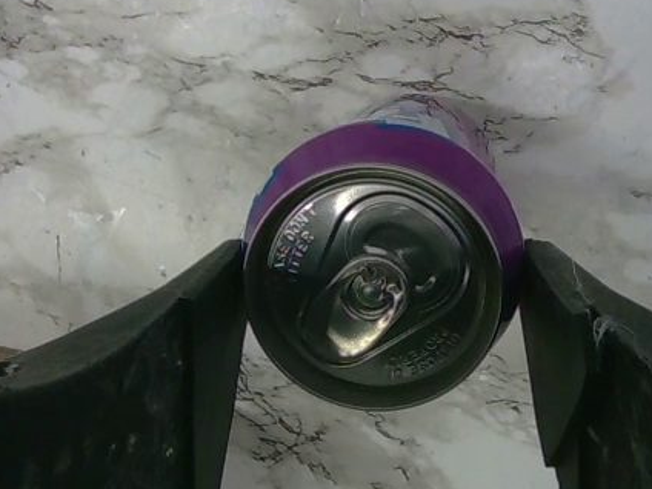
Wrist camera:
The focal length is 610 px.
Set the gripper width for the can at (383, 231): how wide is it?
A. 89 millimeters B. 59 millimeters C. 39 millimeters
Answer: B
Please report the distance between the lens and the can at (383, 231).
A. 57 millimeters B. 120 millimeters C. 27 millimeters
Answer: B
